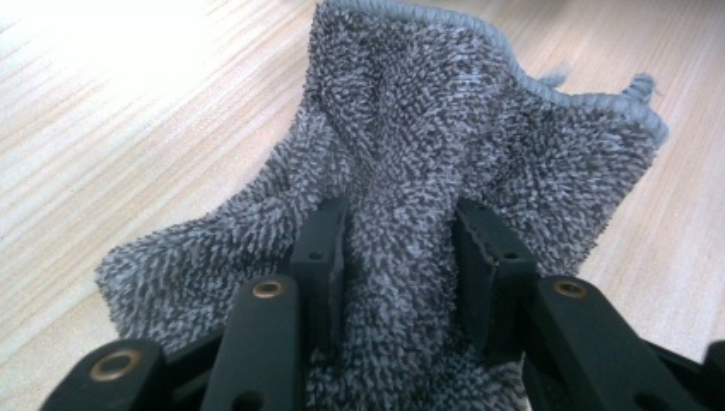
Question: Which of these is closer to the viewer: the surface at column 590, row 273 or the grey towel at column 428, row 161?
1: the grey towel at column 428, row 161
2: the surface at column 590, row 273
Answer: 1

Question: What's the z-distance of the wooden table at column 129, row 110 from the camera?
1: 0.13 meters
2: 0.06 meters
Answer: 1

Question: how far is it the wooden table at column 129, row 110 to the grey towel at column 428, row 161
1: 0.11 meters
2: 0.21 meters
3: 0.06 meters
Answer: 1

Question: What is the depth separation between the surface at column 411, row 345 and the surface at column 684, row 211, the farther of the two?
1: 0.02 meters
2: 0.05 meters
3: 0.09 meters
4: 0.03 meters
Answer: 2

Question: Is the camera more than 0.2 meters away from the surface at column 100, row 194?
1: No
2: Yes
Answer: 1

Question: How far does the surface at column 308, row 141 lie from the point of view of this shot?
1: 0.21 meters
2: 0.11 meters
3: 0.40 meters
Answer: 2

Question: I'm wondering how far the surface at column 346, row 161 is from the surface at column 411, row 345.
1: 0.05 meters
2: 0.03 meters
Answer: 1

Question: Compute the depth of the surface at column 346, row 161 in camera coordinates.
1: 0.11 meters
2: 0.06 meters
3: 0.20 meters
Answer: 1

